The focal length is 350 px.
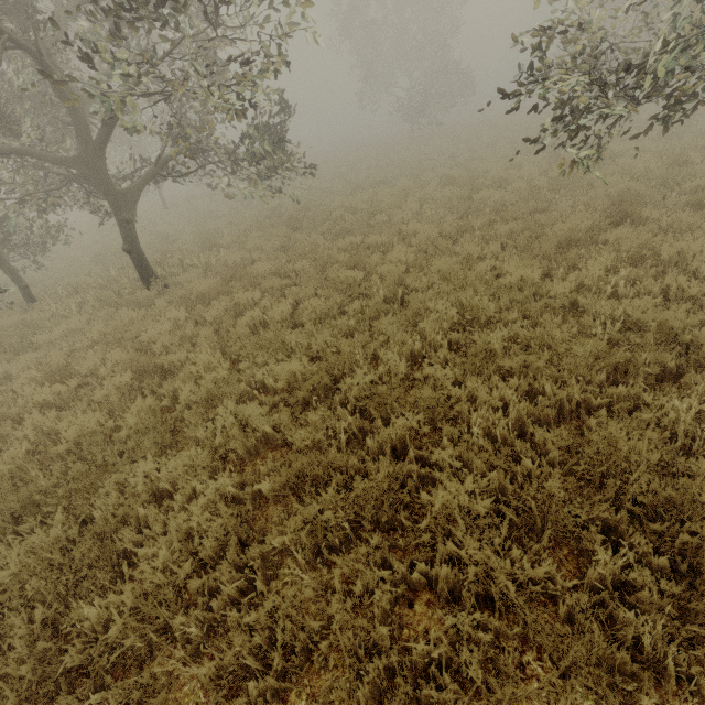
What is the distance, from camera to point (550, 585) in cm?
251

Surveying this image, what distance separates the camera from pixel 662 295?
5168 millimetres

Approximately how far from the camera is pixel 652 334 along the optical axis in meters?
4.16

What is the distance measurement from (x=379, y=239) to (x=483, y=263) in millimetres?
3242

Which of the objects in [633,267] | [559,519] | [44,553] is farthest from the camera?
[633,267]

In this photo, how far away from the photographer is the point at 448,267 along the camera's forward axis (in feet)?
22.0

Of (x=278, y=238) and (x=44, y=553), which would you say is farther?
(x=278, y=238)

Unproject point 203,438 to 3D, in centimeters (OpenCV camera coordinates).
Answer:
(-190, 110, 448)

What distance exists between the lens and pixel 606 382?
4191 millimetres

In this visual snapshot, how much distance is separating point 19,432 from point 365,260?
249 inches

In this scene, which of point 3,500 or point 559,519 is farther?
point 3,500

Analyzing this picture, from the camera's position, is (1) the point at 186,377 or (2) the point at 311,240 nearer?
(1) the point at 186,377

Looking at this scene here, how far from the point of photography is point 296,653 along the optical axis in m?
2.50

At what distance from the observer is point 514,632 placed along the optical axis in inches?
92.2

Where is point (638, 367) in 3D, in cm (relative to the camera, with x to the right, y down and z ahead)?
(319, 17, 393)

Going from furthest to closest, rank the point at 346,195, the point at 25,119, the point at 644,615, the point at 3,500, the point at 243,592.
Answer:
the point at 346,195, the point at 25,119, the point at 3,500, the point at 243,592, the point at 644,615

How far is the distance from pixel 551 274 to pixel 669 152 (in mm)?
7583

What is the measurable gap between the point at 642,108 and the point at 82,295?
91.6 ft

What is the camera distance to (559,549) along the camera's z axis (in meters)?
2.90

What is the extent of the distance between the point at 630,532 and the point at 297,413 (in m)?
3.41

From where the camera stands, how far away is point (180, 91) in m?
5.88

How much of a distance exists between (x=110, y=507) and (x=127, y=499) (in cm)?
17
